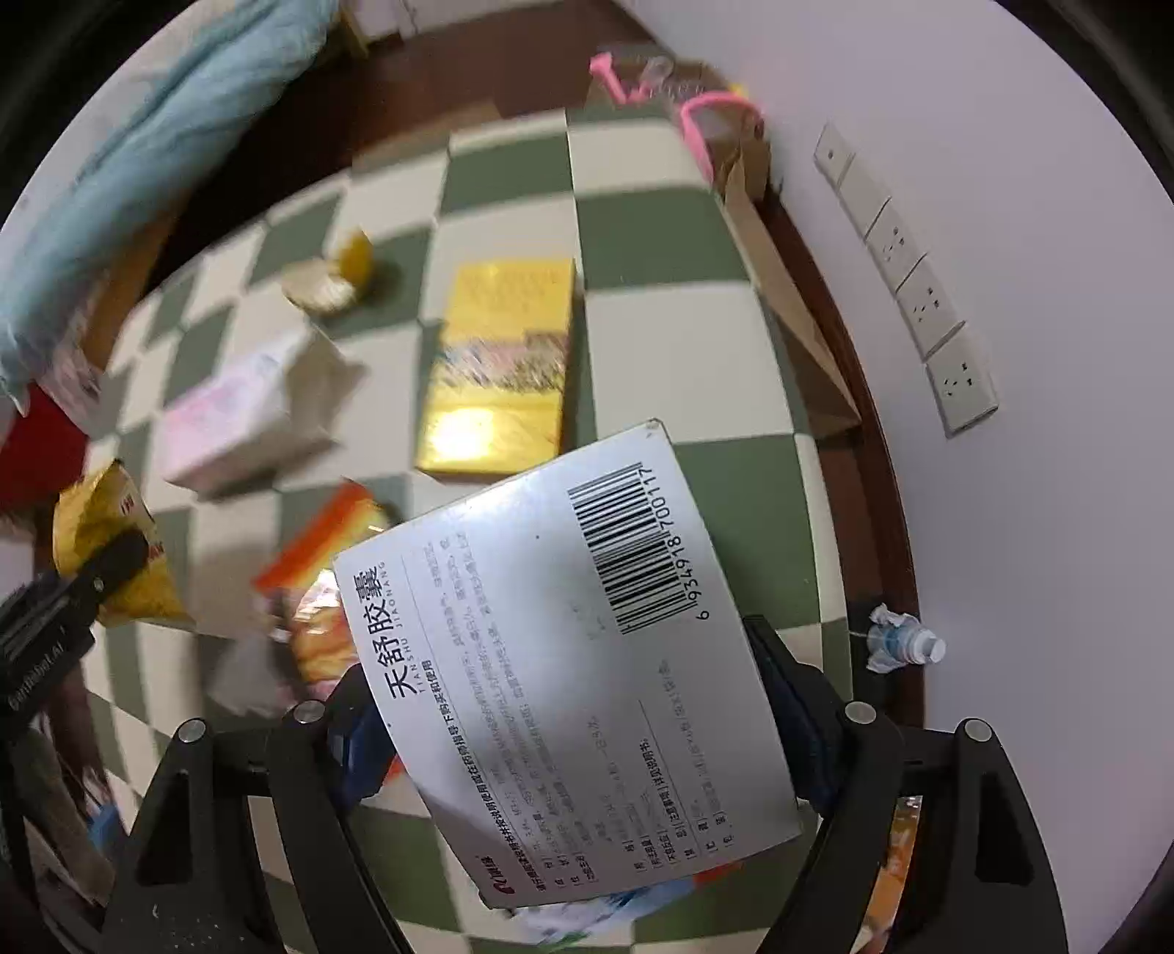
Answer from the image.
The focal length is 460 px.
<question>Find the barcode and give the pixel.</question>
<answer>(632, 547)</answer>
